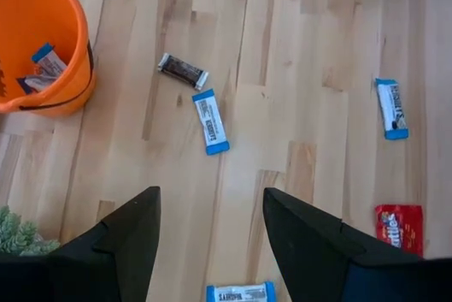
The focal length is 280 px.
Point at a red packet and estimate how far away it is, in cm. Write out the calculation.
Pixel: (399, 229)
Edge pixels: (376, 230), (422, 230)
Span in pixels = 422 − 376 = 46 px
Real span ≈ 6.8 cm
Depth = focal length × real span ÷ span in pixels = 280 × 6.8 ÷ 46 = 41.4 cm
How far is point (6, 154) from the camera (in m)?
0.411
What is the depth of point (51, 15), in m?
0.366
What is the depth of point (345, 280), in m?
0.060
